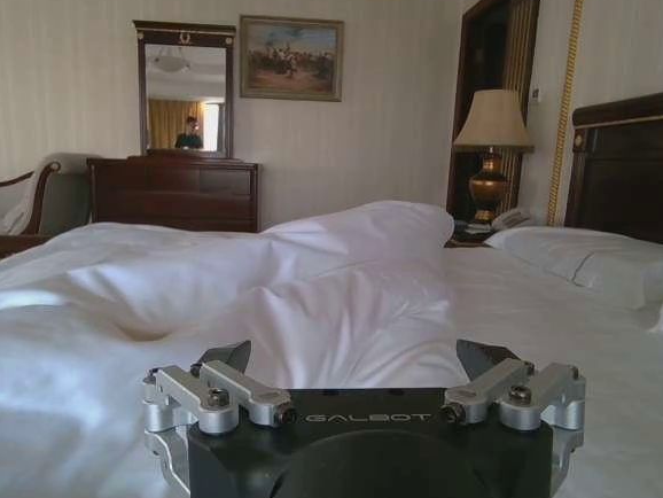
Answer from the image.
Which is closer: the spot at pixel column 606, row 403, the spot at pixel column 373, row 68? Return JSON. Answer: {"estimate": "spot at pixel column 606, row 403"}
Which object lies further away from the lens, the spot at pixel column 172, row 269 or the spot at pixel column 39, row 21? Return JSON. Answer: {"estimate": "spot at pixel column 39, row 21"}
How distant is the spot at pixel column 508, row 55 from the spot at pixel column 172, row 269? I need it in m. Return JSON. Answer: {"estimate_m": 2.88}
Check whether the distance from the camera to the spot at pixel column 134, row 6 is below 7 m. Return JSON. Answer: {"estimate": true}
Report the depth value at the spot at pixel column 508, row 55. I need it in m. Return JSON. Answer: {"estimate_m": 2.70}
Measure how far the spot at pixel column 39, row 21 and the spot at pixel column 26, row 145 are from each other. I need it in m. Return JSON. Answer: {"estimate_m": 0.90}
What's the distance to the spot at pixel column 26, row 145 from the camera position? I need it in m. Return JSON. Answer: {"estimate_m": 3.38}
